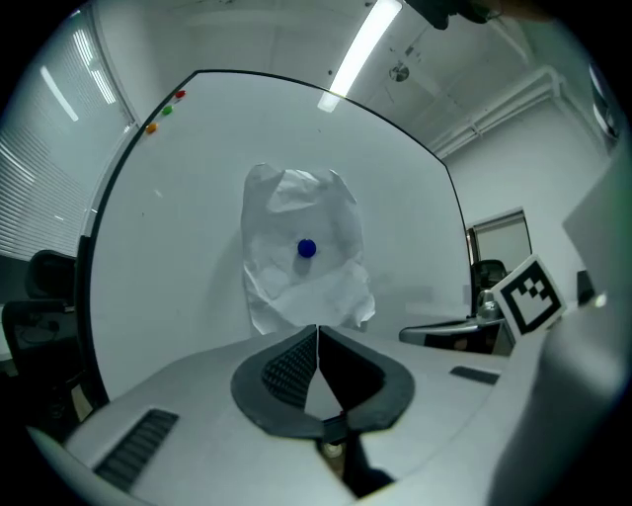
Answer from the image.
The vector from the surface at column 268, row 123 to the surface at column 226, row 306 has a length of 0.364 meters.
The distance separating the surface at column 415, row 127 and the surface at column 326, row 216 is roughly 2.619 meters.
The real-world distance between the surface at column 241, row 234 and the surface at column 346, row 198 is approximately 0.197 meters.
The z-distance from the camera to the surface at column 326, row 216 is 0.255 meters.
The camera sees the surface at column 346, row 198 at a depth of 0.274 meters.
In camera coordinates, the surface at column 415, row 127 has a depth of 1.551 meters.
